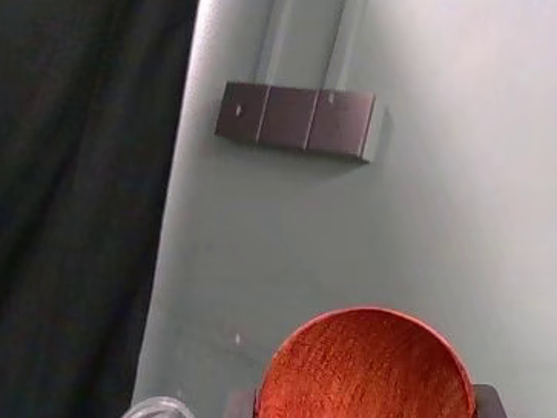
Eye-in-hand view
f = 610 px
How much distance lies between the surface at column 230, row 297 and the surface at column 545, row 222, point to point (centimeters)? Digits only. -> 46.8
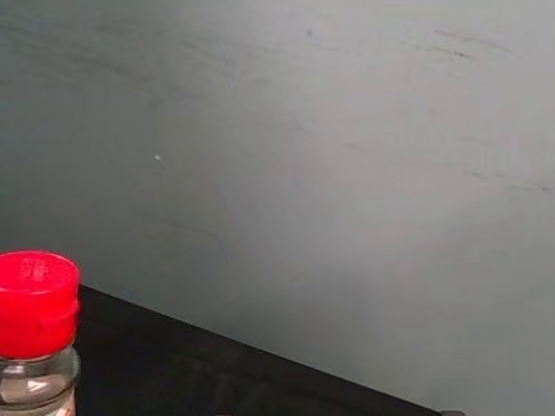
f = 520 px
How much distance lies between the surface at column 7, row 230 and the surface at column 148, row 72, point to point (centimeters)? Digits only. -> 37.5
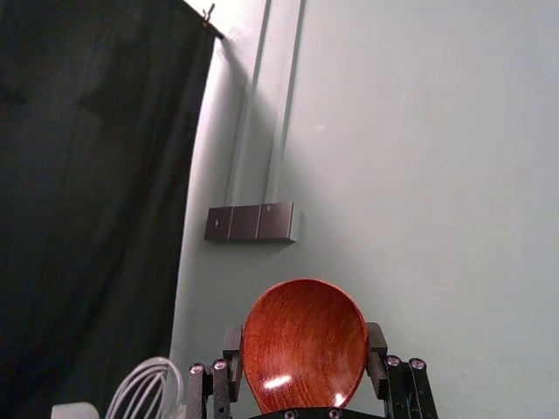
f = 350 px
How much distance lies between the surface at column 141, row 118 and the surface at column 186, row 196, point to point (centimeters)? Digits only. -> 25.0
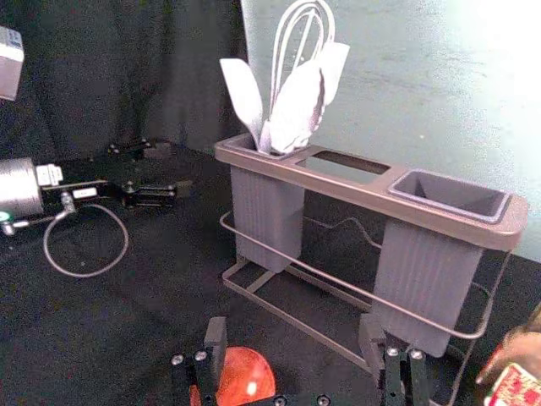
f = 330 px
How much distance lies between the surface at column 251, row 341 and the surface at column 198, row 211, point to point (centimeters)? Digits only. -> 24.6
